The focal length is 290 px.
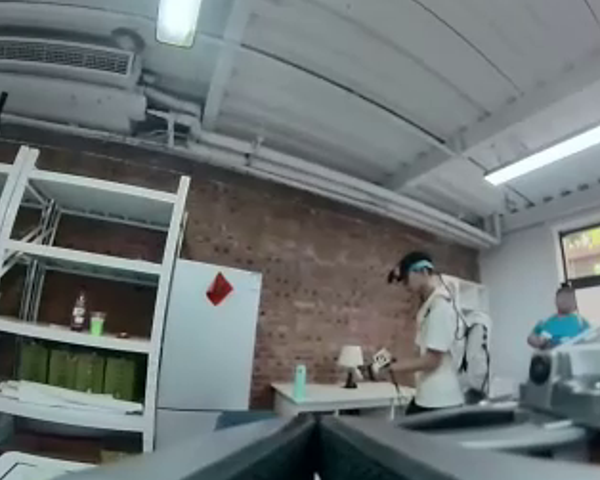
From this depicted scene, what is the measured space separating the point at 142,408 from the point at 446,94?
281.9cm

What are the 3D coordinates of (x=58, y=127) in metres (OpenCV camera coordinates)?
(-1.868, -0.925, 1.836)

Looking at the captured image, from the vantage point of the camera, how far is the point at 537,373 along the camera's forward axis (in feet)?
0.456

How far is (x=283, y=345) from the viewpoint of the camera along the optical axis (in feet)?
7.524

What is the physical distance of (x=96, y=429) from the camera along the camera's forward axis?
1462mm

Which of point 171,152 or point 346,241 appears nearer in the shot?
point 171,152

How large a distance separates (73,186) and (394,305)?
288.2cm

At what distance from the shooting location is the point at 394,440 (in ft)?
0.242

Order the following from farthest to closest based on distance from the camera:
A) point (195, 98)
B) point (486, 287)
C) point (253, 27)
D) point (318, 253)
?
1. point (486, 287)
2. point (318, 253)
3. point (195, 98)
4. point (253, 27)

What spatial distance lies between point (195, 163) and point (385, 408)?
2.621m

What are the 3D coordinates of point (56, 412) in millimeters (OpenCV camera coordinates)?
(-1260, 840, 1061)

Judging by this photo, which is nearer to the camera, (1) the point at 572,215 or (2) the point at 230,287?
(2) the point at 230,287

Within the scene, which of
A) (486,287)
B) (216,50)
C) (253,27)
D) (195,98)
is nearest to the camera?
(253,27)

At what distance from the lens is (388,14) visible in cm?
141.0

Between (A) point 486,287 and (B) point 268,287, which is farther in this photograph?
(A) point 486,287

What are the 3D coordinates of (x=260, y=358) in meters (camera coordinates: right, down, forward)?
(-0.320, 0.951, 2.186)

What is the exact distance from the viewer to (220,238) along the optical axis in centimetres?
230.2

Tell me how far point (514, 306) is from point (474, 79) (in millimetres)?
2820

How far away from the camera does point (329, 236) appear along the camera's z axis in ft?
9.003

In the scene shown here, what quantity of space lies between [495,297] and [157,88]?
171.78 inches

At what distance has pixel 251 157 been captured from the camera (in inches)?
89.59

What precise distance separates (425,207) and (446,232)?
68.4cm

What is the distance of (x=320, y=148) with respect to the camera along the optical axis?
2665 millimetres
